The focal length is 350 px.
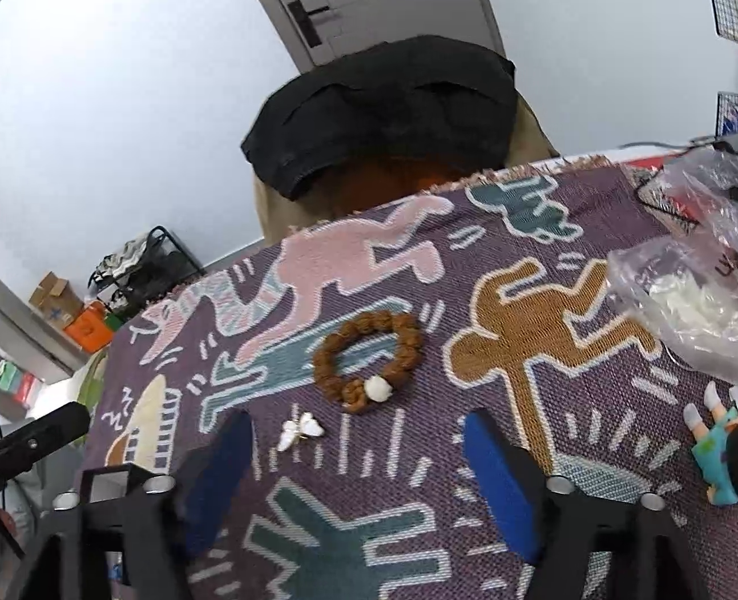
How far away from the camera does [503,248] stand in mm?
321

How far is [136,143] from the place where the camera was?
4.318 feet

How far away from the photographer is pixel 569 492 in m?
0.066

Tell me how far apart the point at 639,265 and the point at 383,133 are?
0.445 m

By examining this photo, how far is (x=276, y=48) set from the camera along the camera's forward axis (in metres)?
1.163

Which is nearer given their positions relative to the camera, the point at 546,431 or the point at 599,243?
the point at 546,431

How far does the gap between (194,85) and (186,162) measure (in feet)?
1.304

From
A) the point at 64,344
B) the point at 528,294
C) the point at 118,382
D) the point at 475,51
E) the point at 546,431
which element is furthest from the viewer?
the point at 64,344

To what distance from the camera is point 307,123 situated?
507 mm

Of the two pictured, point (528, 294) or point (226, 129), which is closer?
point (528, 294)

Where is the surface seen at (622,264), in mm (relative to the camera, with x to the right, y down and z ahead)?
(194, -31, 217)

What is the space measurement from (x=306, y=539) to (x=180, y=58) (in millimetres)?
1698

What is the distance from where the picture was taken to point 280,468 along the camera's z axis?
10.08 inches

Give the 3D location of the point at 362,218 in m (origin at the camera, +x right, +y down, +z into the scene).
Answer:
(-0.007, -0.092, 0.391)

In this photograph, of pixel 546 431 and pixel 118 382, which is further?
pixel 118 382

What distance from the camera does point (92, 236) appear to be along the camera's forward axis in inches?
63.29

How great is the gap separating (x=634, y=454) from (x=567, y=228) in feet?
0.737

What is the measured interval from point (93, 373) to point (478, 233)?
2.714m

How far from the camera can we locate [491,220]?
34.5 centimetres

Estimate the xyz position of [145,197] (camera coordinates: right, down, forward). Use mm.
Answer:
(-1172, -566, 1534)

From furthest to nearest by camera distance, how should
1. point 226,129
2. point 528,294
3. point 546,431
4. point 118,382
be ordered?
point 226,129 > point 118,382 > point 528,294 > point 546,431

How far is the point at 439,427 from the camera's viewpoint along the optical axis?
236 mm

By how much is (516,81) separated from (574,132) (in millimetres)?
406
